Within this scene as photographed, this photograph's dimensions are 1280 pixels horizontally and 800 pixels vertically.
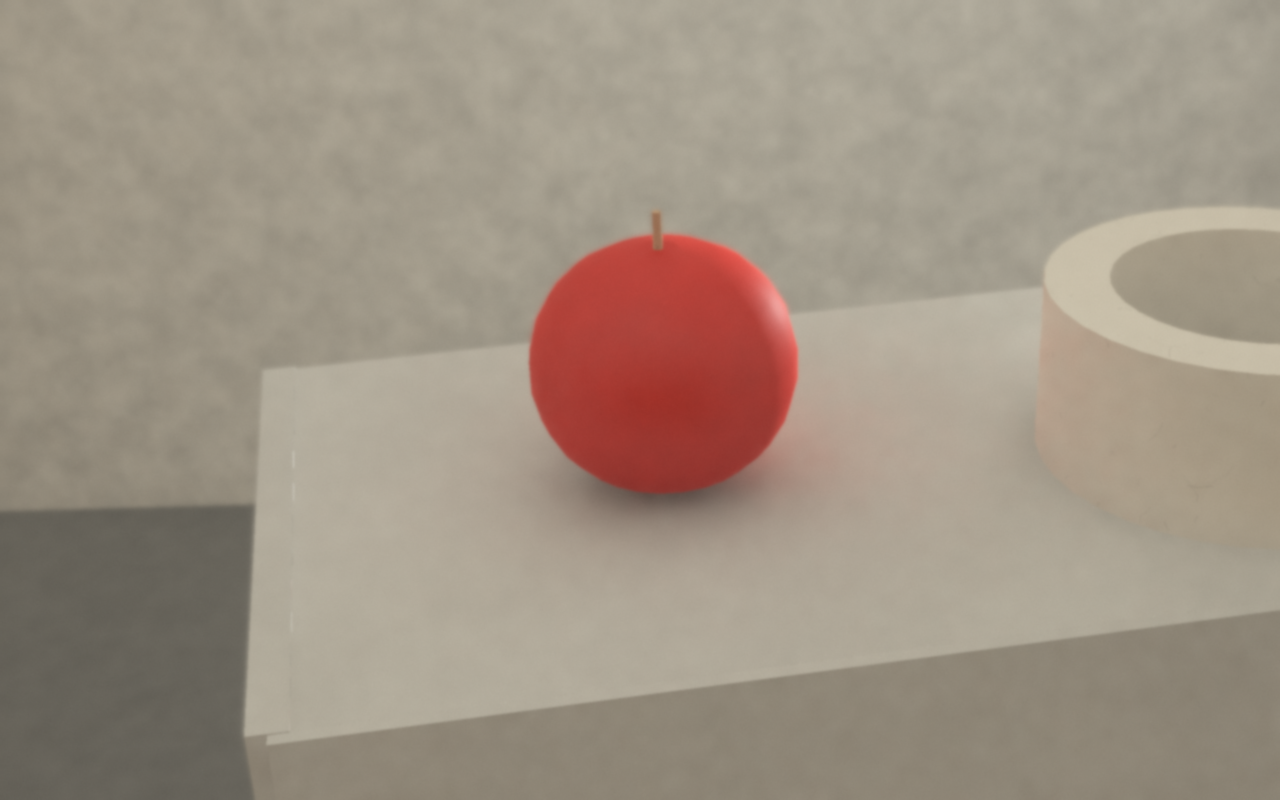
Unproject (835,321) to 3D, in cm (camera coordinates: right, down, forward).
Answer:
(6.2, -2.5, 59.0)

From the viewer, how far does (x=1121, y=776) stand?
1.473 feet

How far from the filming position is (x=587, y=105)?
2887 millimetres

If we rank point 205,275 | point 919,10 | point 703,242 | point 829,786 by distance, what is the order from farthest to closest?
1. point 205,275
2. point 919,10
3. point 703,242
4. point 829,786

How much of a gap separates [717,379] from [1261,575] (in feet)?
0.46

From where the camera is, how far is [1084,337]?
0.47m

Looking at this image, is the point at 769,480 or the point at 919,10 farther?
the point at 919,10

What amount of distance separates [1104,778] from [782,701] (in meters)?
0.09

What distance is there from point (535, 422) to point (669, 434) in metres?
0.08

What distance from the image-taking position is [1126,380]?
458 mm

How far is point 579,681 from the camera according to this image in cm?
42.1

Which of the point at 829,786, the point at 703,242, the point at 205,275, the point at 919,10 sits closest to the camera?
the point at 829,786

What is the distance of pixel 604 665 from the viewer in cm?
42.7

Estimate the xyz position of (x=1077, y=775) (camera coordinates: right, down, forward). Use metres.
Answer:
(0.106, 0.091, 0.447)

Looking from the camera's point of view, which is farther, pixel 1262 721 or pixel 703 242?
pixel 703 242

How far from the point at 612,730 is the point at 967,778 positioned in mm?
89

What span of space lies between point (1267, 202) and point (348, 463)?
266.1 cm

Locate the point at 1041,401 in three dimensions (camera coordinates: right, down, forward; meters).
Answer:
(0.109, 0.000, 0.501)

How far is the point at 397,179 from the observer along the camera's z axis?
2.95m

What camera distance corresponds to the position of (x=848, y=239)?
297.7 centimetres

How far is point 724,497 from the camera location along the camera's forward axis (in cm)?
49.3
